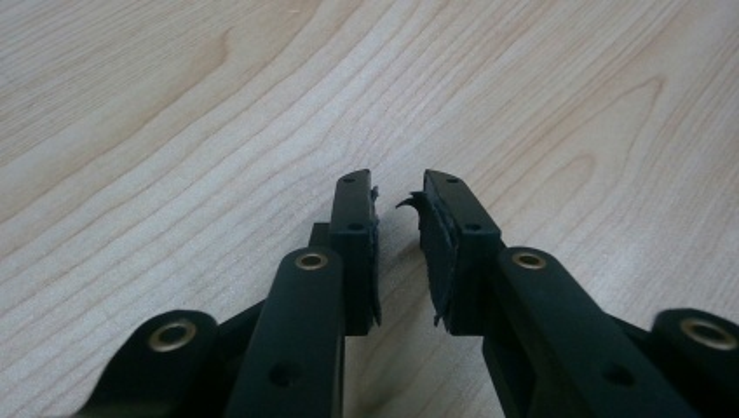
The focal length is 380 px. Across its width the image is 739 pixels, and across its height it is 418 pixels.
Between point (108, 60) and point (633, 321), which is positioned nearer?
point (633, 321)

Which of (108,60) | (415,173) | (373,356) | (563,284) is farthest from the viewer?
(108,60)

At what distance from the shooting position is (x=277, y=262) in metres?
0.11

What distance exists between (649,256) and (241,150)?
0.13 m

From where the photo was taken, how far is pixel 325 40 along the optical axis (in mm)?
147

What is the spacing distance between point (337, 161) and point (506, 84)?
69 mm

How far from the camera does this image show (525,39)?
14.8cm

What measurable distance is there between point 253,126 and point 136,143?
0.128 feet

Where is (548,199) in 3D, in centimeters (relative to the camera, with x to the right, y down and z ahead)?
(5.6, -0.3, 11.8)

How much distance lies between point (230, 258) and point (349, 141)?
0.05m

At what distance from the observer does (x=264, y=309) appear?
6.0 cm

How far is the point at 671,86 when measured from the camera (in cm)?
13.8

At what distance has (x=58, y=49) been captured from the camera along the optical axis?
0.473 feet

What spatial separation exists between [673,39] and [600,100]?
0.159 feet

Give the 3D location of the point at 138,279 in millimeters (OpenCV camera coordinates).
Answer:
(-65, 20, 106)

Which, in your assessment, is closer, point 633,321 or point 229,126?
point 633,321

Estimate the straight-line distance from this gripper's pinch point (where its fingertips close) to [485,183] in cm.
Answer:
3.0

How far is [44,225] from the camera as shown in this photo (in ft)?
0.37

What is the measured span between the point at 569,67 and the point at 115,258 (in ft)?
0.55

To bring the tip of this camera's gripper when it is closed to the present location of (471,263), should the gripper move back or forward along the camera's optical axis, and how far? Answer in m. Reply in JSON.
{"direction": "back", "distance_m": 0.037}

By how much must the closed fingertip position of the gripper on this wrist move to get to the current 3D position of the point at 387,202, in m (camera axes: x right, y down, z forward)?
(-0.004, -0.004, 0.006)

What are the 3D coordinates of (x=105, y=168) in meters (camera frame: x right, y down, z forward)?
(-0.086, -0.013, 0.122)

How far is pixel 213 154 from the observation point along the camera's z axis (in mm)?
125

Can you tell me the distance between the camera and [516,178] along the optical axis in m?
0.12

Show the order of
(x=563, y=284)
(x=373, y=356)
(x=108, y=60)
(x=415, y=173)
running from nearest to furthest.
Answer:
(x=563, y=284) < (x=373, y=356) < (x=415, y=173) < (x=108, y=60)

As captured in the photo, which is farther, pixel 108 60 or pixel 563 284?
pixel 108 60

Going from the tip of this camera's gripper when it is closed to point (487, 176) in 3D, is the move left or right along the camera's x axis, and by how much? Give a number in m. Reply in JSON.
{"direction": "right", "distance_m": 0.028}
